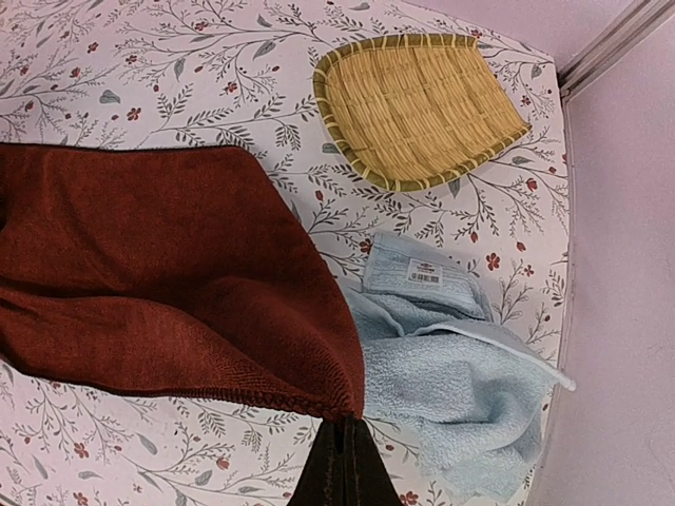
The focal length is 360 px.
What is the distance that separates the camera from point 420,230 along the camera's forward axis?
329mm

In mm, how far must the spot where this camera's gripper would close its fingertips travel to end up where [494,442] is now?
196

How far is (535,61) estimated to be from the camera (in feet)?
1.271

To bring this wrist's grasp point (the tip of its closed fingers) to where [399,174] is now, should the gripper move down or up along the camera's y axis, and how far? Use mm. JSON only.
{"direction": "up", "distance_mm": 120}

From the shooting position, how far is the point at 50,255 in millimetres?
279

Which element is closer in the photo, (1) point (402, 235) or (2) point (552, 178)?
(1) point (402, 235)

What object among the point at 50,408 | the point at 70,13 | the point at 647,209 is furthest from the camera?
the point at 70,13

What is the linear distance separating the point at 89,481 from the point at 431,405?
0.343 metres

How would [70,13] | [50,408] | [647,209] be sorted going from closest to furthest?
[50,408], [647,209], [70,13]

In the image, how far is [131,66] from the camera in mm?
324

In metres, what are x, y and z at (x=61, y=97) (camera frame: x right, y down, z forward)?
(-0.327, -0.181, 0.309)

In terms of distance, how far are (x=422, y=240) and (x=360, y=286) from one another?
0.237 ft

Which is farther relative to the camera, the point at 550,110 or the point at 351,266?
the point at 550,110

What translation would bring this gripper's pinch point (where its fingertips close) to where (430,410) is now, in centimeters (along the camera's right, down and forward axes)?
(6.3, 5.9, 13.5)

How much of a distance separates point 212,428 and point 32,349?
202mm

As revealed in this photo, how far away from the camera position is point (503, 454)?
0.235 metres

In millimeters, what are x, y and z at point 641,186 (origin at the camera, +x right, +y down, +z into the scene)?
(330, -71, 291)

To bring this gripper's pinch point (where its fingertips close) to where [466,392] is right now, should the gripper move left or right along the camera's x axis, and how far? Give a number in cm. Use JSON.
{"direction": "right", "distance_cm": 9.5}

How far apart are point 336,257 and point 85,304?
0.237m

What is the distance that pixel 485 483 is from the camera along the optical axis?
0.249m

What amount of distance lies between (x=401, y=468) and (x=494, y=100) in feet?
1.254

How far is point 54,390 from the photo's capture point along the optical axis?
10.32 inches

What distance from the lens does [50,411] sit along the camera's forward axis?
0.257m

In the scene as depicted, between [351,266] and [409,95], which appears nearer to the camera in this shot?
[351,266]

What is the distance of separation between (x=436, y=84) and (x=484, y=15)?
15.3 cm

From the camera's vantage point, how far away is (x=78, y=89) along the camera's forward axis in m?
0.313

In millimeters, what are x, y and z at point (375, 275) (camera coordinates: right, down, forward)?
(32, 21, 310)
